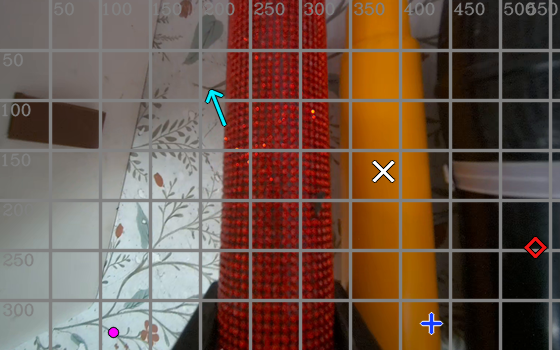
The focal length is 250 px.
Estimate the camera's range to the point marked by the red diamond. The distance between the camera and the point marked by the red diamond comes out to 7 centimeters.
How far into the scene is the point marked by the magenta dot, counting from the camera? Looking through the camera, the point marked by the magenta dot is about 18 centimeters away.
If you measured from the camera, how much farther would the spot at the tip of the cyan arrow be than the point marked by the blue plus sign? The spot at the tip of the cyan arrow sits deeper in the scene than the point marked by the blue plus sign, by 6 centimeters.
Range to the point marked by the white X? The distance between the camera and the point marked by the white X comes out to 9 centimeters.
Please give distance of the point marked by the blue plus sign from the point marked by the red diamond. The 3D distance between the point marked by the blue plus sign and the point marked by the red diamond comes to 4 centimeters.
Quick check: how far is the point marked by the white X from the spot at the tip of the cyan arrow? A string stretched from the point marked by the white X to the spot at the tip of the cyan arrow would measure 11 centimeters.
